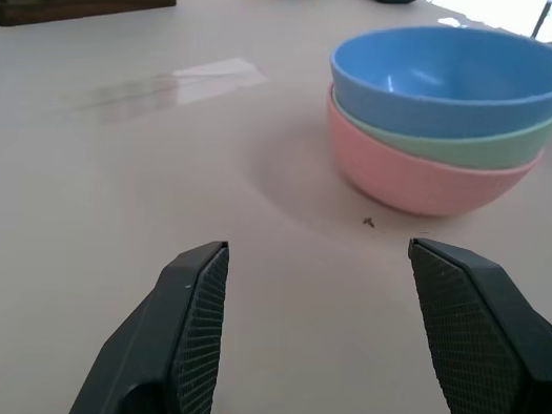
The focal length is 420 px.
What's the camera's distance to the spot at pixel <491, 347>?
6.4 cm
What distance is the spot at pixel <261, 201> from the camera at?
26.3 cm
I want to know how far the spot at pixel <547, 60> is from the camera.
24.4 cm
What's the distance to the spot at pixel <483, 334> from the camera position?
6.6 cm
